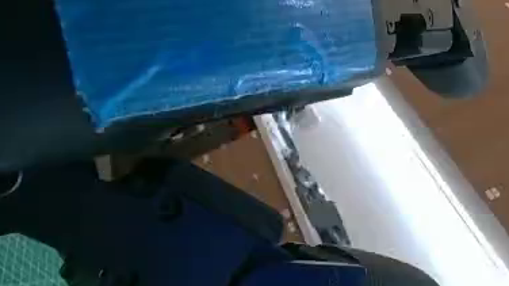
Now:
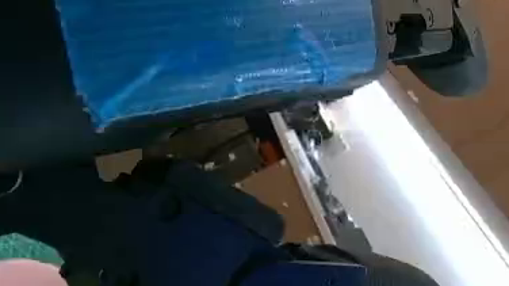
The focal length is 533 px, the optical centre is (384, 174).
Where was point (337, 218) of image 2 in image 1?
[308, 191]
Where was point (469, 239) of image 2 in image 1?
[439, 213]
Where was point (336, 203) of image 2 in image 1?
[307, 176]
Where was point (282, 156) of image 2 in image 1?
[252, 128]
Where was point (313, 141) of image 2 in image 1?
[285, 113]
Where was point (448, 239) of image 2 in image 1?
[419, 213]
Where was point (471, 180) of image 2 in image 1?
[443, 155]
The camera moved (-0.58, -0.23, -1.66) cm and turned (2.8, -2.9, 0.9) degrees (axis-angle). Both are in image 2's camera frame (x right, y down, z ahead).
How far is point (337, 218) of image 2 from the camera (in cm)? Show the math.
Match in image 1: (308, 191)
Lens distortion: small
With the camera's turn undone = (308, 191) rotated by (-2.8, 2.9, -0.9) degrees = (336, 218)
Shift in x = 336 − 337 = -1 px, too small to triangulate
Depth ≈ 249.7 cm
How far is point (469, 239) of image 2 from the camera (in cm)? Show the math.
Match in image 1: (439, 213)
Lens distortion: small
With the camera's turn undone = (439, 213) rotated by (-2.8, 2.9, -0.9) degrees = (468, 239)
Shift in x = 468 − 469 = -1 px, too small to triangulate
Depth ≈ 233.3 cm
